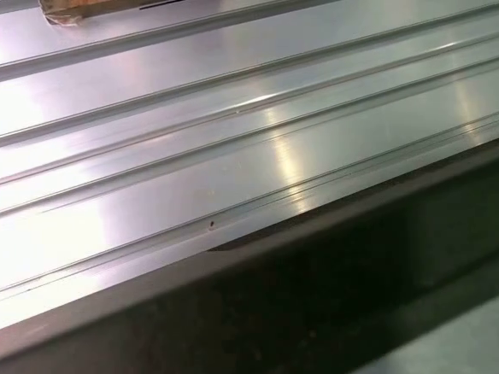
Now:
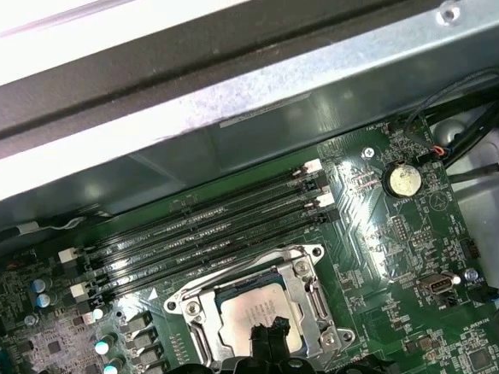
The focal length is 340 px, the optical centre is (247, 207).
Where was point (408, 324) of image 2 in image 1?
out of view
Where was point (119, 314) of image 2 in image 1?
out of view
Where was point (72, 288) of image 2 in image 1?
out of view
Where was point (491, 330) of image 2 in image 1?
out of view
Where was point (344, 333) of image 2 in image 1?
out of view
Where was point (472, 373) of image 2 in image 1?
out of view
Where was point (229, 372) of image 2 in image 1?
on the gripper
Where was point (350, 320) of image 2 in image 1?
out of view
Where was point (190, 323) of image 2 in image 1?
out of view
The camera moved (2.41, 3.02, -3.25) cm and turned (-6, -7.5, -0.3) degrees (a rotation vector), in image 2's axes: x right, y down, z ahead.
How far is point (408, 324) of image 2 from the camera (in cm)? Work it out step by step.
Match in image 1: out of view, so can't triangulate
Depth ≈ 21.2 cm
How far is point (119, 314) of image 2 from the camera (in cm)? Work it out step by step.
Match in image 1: out of view, so can't triangulate
Depth ≈ 20.6 cm
